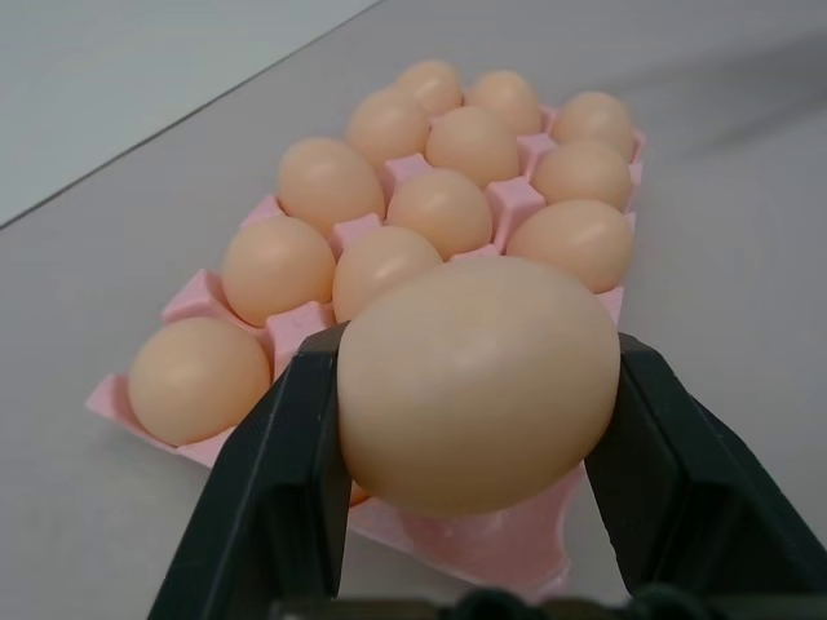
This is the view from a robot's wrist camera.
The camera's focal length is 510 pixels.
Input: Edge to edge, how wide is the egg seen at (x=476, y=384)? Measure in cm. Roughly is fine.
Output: About 4cm.
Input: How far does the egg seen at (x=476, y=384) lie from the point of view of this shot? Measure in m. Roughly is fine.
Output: About 0.07m.
